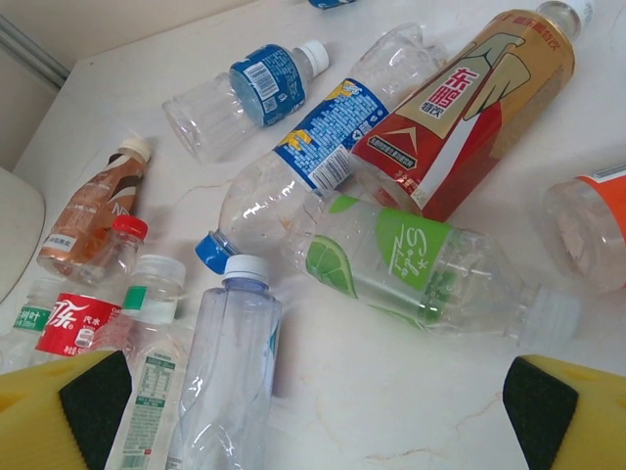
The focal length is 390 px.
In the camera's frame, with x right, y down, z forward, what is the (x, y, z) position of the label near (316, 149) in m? (0.004, -0.059, 0.266)
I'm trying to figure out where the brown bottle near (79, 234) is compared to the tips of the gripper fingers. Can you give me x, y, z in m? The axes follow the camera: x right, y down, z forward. (-0.213, -0.034, 0.255)
